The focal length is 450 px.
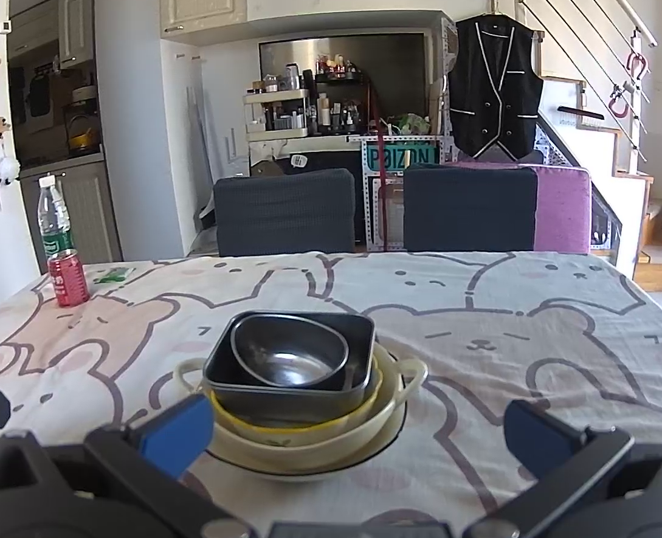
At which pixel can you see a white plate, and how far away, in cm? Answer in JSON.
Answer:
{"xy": [299, 472], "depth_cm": 32.3}

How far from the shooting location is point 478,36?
1.799 meters

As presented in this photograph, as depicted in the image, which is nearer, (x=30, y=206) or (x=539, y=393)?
(x=539, y=393)

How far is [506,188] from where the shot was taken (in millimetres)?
1093

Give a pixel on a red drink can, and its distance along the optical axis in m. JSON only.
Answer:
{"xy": [67, 278], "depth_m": 0.694}

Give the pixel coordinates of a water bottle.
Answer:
[55, 222]

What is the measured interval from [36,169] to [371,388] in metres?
2.970

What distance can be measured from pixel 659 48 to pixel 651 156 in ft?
2.327

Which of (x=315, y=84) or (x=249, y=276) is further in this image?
(x=315, y=84)

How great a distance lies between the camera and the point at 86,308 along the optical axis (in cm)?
71.6

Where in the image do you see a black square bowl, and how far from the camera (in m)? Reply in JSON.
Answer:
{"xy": [287, 393], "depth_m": 0.326}

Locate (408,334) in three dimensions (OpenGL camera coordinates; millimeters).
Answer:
(98, -82, -570)

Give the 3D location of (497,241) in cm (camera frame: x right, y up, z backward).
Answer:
(44.1, 7.9, -115.5)

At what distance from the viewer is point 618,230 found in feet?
6.756

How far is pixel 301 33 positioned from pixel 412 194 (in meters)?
1.667

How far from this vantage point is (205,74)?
8.282ft

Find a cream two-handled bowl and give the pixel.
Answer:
[402, 389]

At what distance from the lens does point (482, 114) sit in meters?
1.910

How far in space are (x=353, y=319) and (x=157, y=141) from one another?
2212 millimetres

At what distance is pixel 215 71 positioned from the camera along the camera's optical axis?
8.253 ft

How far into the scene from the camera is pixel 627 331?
521 mm

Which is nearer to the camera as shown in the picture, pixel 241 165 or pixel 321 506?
pixel 321 506

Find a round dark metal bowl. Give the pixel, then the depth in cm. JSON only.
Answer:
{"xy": [290, 356], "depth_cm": 38.0}
